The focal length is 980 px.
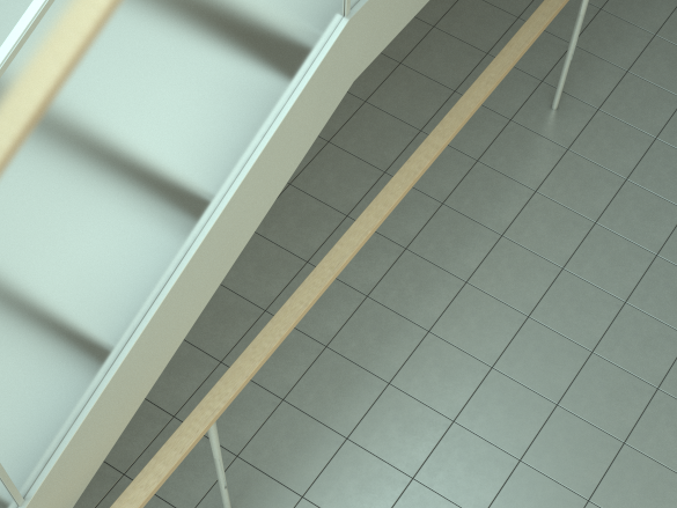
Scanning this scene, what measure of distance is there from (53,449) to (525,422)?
83.9 inches

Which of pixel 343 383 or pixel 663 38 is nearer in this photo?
pixel 343 383

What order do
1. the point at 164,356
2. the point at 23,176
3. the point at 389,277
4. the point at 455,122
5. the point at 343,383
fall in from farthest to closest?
the point at 389,277 > the point at 343,383 > the point at 455,122 > the point at 164,356 > the point at 23,176

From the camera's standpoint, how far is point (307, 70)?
116 inches

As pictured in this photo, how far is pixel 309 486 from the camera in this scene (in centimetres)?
387

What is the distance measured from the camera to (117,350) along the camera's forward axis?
2696mm

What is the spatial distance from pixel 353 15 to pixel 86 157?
107 centimetres

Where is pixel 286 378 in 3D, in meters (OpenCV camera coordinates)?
(-0.22, 0.52, 4.18)

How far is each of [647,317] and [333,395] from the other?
4.81 feet

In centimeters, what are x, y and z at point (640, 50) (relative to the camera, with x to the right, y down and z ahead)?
(157, -102, 547)

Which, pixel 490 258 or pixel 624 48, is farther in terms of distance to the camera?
pixel 624 48

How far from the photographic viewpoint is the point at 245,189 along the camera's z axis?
2.90 metres

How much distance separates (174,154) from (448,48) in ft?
10.3

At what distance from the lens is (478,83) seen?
4025 mm

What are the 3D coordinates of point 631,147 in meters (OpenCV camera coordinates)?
(1.44, -0.50, 5.05)

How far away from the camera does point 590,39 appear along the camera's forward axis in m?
5.50

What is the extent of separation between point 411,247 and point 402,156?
0.54 meters

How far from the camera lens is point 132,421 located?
4.04m

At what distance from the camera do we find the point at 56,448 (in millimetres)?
2632

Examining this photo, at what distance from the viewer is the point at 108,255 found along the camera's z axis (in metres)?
2.47

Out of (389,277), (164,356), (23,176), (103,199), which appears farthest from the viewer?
(389,277)

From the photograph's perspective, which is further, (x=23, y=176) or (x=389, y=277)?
(x=389, y=277)

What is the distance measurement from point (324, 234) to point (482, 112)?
109cm
